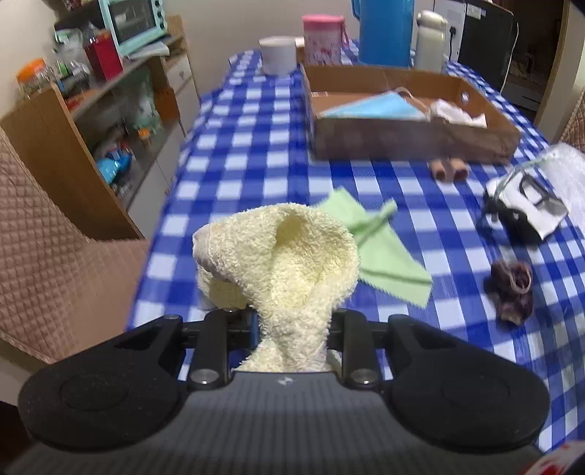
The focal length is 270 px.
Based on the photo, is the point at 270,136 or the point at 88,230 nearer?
the point at 270,136

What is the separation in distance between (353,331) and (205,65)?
147.1 cm

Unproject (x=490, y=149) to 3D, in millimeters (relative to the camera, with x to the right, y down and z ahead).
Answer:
(308, -124, 310)

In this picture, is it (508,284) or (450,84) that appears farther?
(450,84)

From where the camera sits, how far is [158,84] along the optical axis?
3.114ft

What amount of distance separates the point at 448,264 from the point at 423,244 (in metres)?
0.03

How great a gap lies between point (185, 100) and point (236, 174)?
1066mm

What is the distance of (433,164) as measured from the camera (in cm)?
31.0

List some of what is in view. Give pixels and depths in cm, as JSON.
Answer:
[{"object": "pale yellow terry cloth", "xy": [277, 263], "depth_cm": 12.3}, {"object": "green cloth", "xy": [380, 249], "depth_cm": 25.1}, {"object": "cardboard box", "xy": [413, 139], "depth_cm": 30.9}]

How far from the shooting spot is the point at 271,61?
51.8 centimetres

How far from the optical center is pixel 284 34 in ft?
3.44

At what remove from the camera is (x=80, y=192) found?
632 mm

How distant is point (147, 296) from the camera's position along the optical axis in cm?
23.9

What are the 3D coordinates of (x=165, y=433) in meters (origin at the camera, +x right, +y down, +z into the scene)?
(-0.024, 0.041, 0.039)

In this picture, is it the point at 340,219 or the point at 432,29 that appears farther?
the point at 432,29

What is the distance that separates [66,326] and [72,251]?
23.9 centimetres

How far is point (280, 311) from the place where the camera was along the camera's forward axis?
10.8 cm

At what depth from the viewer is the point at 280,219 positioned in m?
0.12
